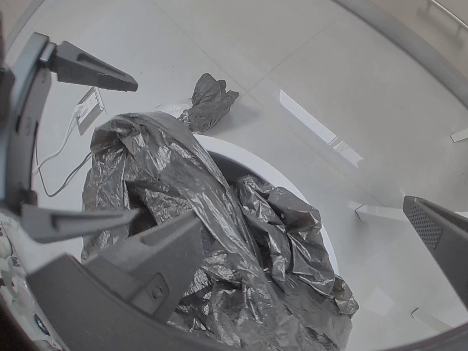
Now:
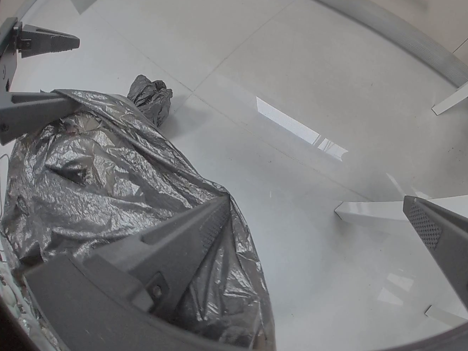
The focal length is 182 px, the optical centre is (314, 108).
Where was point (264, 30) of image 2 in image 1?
[314, 43]
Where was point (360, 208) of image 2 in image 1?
[375, 210]
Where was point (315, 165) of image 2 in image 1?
[345, 170]
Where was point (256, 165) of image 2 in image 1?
[298, 163]
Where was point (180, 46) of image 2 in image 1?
[235, 46]
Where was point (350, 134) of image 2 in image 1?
[377, 148]
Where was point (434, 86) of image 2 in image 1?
[456, 115]
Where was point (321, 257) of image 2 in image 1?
[338, 247]
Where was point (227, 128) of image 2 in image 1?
[276, 128]
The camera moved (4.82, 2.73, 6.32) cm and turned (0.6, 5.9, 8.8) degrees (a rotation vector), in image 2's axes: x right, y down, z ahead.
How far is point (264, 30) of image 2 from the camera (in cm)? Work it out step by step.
In image 1: (314, 43)
Lens distortion: too large to triangulate
Depth by eye: about 44.6 cm
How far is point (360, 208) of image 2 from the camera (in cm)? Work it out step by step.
In image 1: (375, 210)
Lens distortion: too large to triangulate
Depth by eye: about 22.6 cm
